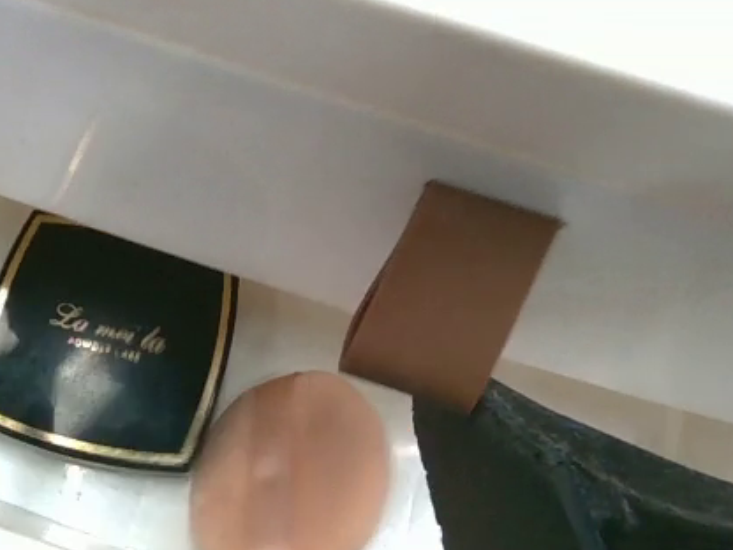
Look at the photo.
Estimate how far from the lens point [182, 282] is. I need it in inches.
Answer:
8.1 inches
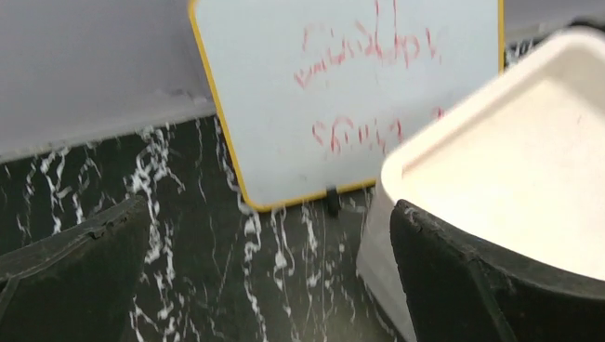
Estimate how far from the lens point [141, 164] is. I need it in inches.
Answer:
23.3 inches
